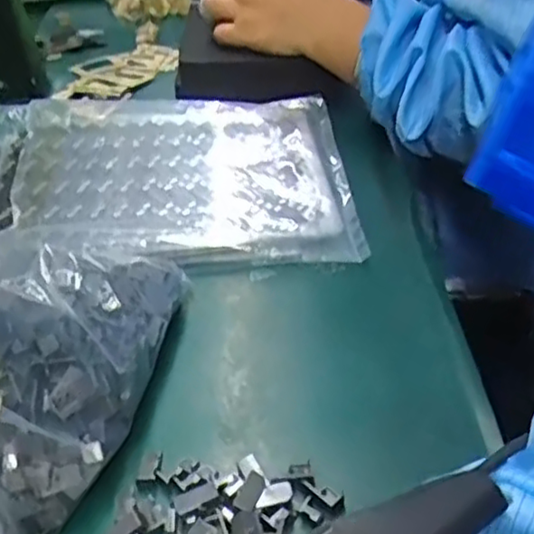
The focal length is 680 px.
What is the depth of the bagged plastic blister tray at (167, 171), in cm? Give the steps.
Opposite edges: (10, 192), (352, 192)
Real span ≈ 26.8 cm
Apparent span = 352 − 10 = 342 px
Depth = focal length × real span / apparent span = 680 × 26.8 / 342 = 53.3 cm
